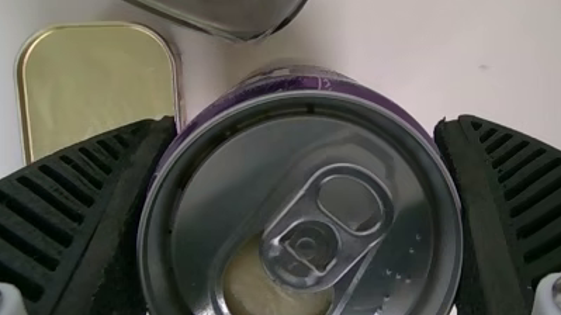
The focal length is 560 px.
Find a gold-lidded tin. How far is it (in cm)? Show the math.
Location: (90, 78)
Edge pixels: (19, 99), (176, 61)
Size in the image = sqrt((176 - 19)^2 + (99 - 61)^2) = 162 px
Real size ≈ 5.8 cm
Depth = focal length * real size / size in the image = 560 * 5.8 / 162 = 20.0 cm
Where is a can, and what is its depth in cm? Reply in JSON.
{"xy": [300, 225], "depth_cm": 9.4}
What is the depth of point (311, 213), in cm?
9.4
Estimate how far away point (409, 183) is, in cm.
9.7
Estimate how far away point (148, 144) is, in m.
0.11
